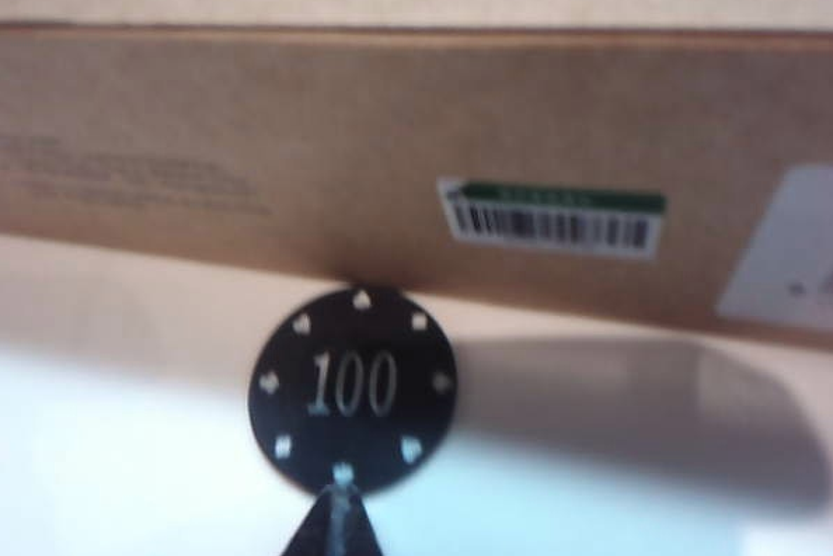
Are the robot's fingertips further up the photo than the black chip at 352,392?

No.

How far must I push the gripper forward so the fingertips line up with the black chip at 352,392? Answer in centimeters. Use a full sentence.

Looking down the gripper's axis, the fingertips are behind the black chip at 352,392 by 2.3 centimeters.

